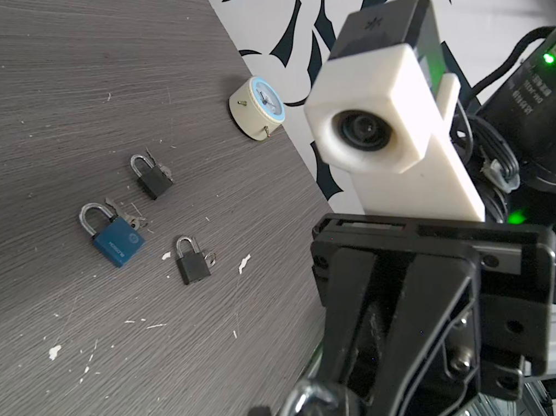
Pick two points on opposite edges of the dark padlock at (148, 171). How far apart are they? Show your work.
True span ≈ 5.5 cm
Endpoints: (132, 155), (167, 190)
Span in pixels = √((167 - 132)² + (190 - 155)²) = 49 px
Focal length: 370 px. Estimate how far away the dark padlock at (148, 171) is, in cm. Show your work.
Distance from the camera = focal length × true span / span in pixels = 370 × 5.5 / 49 = 41.5 cm
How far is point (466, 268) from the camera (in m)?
0.132
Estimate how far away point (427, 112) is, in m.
0.112
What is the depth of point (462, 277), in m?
0.131
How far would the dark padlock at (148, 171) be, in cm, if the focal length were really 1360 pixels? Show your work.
Distance from the camera = focal length × true span / span in pixels = 1360 × 5.5 / 49 = 152.7 cm
